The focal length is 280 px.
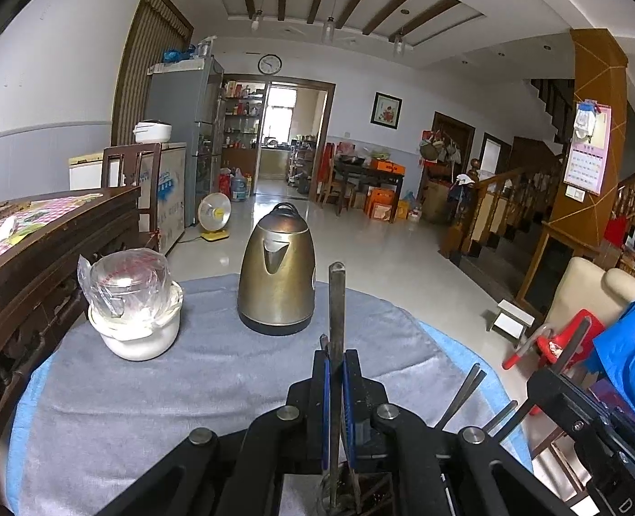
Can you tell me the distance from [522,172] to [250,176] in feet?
12.841

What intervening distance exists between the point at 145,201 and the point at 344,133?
3.684 m

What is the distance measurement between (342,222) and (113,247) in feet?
10.341

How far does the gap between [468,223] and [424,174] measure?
216.8 centimetres

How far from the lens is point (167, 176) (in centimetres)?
186.7

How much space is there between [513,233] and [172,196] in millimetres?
3659

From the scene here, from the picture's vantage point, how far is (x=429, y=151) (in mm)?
4474

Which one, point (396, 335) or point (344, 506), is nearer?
point (344, 506)

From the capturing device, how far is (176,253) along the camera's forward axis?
2.129 metres

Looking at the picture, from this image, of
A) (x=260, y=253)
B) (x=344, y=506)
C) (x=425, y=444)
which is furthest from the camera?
(x=260, y=253)

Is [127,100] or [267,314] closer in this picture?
[267,314]

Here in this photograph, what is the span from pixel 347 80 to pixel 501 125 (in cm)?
322.9

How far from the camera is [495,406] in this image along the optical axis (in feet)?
1.212

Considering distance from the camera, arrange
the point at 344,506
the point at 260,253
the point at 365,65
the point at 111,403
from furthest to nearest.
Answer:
the point at 365,65 > the point at 260,253 > the point at 111,403 > the point at 344,506

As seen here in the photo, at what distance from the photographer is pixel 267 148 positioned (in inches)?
179.44

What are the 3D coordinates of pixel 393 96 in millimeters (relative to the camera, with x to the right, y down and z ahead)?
(1235, -2766, 4048)

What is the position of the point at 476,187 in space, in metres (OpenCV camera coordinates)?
(1.705, -0.811, 2.624)

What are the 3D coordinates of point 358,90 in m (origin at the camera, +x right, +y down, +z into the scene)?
(0.623, -2.770, 3.963)

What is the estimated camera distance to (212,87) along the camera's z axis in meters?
2.475

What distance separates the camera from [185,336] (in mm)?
465

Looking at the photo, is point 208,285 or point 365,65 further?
point 365,65

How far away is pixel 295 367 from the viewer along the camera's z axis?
17.39 inches

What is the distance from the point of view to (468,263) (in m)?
2.677
